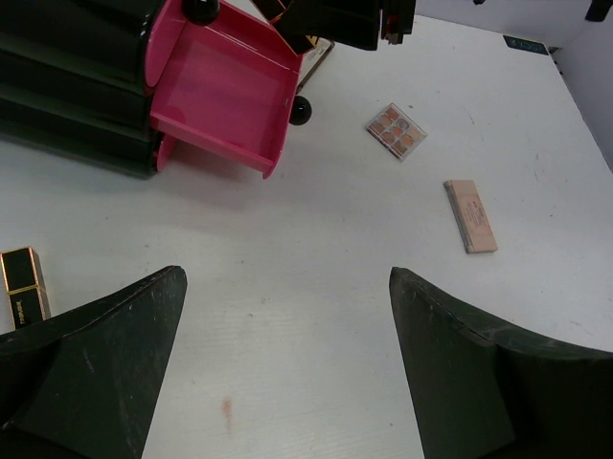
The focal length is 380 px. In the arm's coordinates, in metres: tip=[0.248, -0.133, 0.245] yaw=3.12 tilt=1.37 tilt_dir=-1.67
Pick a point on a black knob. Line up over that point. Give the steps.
Black knob: at (302, 112)
Spot straight below the gripper: (212, 359)
Offset right in the picture ≈ 0.054 m
Offset up in the picture ≈ 0.233 m
Picture right, in the arm's axes = (cos(yaw), sin(yaw)) = (cos(3.12), sin(3.12)) = (-1.000, 0.022)
Picture up, in the arm's axes = (-sin(yaw), cos(yaw)) = (-0.022, -1.000)
Move = offset right * picture right + offset up * picture up = 0.054 * (-1.000, 0.022) + 0.233 * (-0.022, -1.000) = (-0.059, -0.232) m
Target = tip + move = (0.248, -0.133) + (-0.059, -0.232) = (0.189, -0.365) m
Distance to move = sqrt((-0.059)^2 + (-0.232)^2) = 0.239 m
Already lined up (within 0.02 m)? 0.239 >= 0.02, so no
